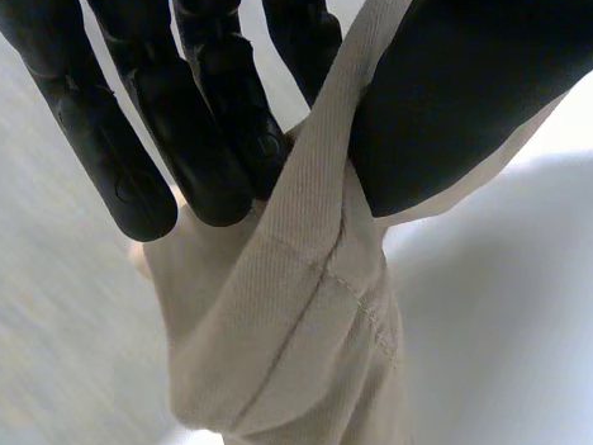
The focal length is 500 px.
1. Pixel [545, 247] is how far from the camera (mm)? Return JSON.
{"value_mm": 477}
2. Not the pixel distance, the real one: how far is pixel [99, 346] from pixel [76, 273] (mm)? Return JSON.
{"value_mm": 88}
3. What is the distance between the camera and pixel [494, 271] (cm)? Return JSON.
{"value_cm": 49.8}
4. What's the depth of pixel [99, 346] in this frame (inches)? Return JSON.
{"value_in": 21.8}
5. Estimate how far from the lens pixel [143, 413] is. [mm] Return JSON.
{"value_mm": 567}
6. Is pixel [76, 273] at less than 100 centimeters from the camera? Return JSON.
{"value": true}
